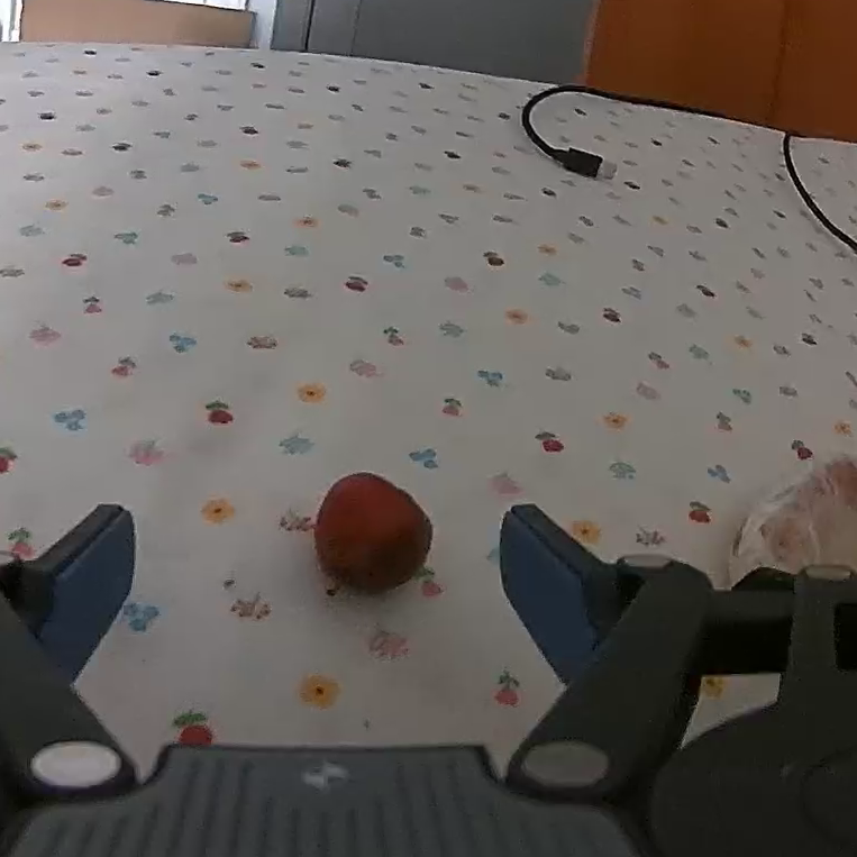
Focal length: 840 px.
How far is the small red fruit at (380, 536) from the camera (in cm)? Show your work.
Physical size ≈ 2.4 cm
Edges: (314, 524), (430, 545)
Size in the image = √((430 − 314)² + (545 − 524)²) = 118 px
Depth = focal length × physical size ÷ size in the image = 840 × 2.4 ÷ 118 = 17.1 cm
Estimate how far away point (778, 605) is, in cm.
8.6
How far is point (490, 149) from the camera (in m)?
0.37
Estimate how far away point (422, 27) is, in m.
1.60
